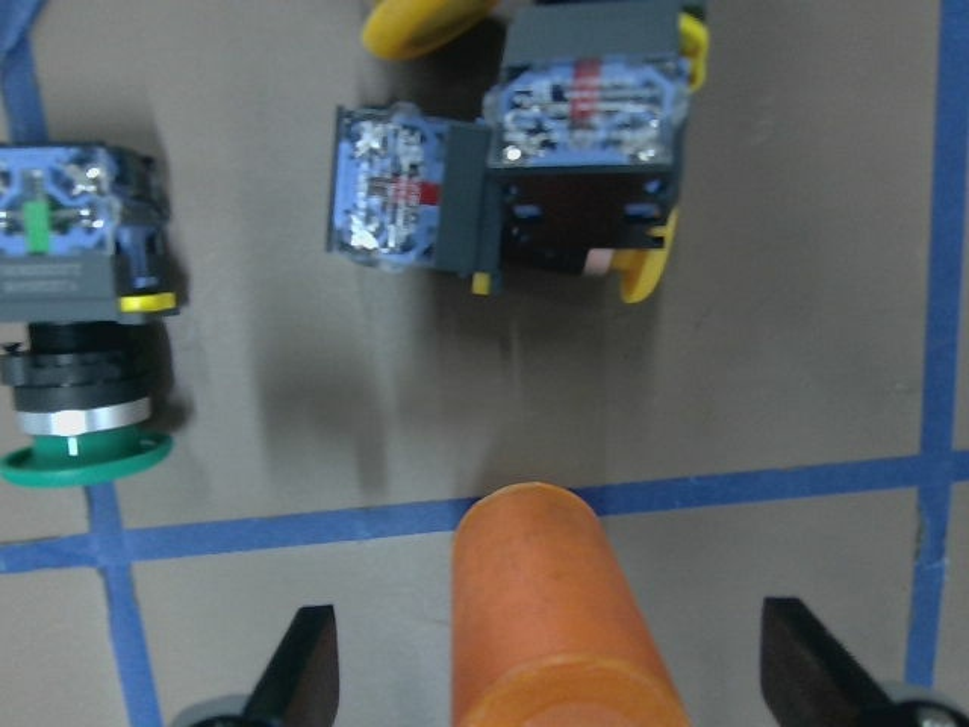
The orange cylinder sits 3.0 cm from the gripper's fingertips.
